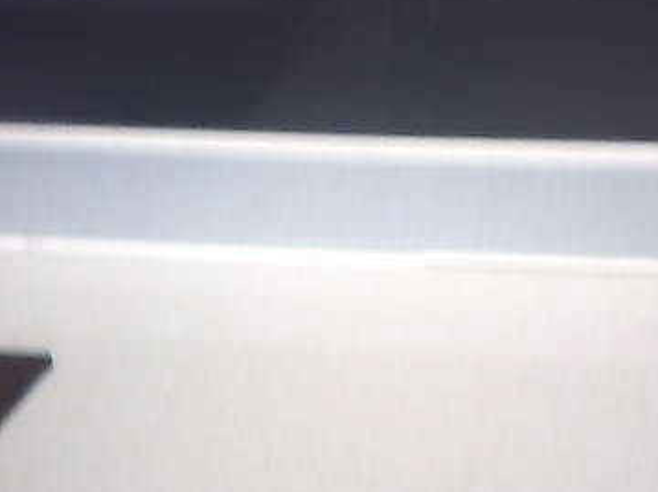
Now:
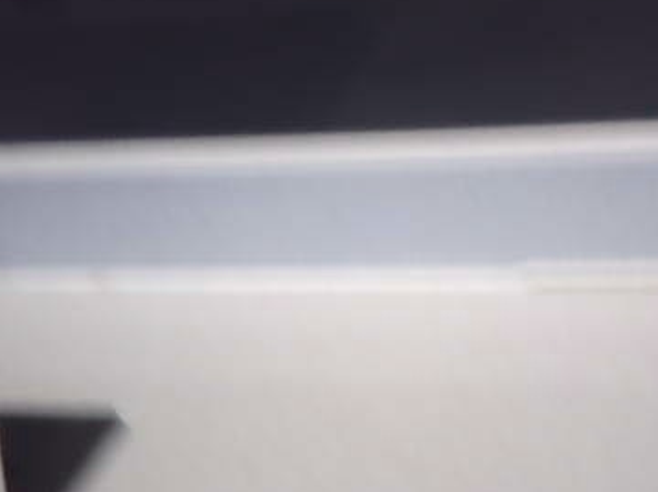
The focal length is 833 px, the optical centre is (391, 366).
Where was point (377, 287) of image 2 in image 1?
[295, 267]
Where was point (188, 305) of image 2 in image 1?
[119, 276]
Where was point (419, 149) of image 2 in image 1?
[337, 146]
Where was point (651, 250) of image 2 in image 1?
[535, 246]
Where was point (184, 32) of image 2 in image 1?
[126, 25]
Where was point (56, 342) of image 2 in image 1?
out of view
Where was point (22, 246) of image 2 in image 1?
out of view
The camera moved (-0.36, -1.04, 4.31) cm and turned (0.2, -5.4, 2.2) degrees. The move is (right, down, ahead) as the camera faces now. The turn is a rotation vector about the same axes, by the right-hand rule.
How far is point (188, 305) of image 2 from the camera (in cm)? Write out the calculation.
Same point in image 1: (119, 276)
Lens distortion: small
With the camera's turn undone = (119, 276) rotated by (-0.2, 5.4, -2.2) degrees = (201, 290)
Parallax in y = 290 - 305 = -15 px
Pixels from centre = 290 - 366 = -76 px
Depth = (focal length * move down - pixels from centre * move ahead) / parallax = (833 * (-1.04) - (-76) * 4.31) / (-15) = (-866.32 - (-327.56)) / (-15) = -538.76 / (-15) = 35.9 cm
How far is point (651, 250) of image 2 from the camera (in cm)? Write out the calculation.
Same point in image 1: (535, 246)
Lens distortion: small
With the camera's turn undone = (535, 246) rotated by (-0.2, 5.4, -2.2) degrees = (613, 239)
Parallax in x = 613 - 651 = -38 px
Pixels from centre = 613 - 391 = 222 px
Depth = (focal length * move right - pixels from centre * move ahead) / parallax = (833 * (-0.36) - 222 * 4.31) / (-38) = (-299.88 - 956.82) / (-38) = -1256.7 / (-38) = 33.1 cm
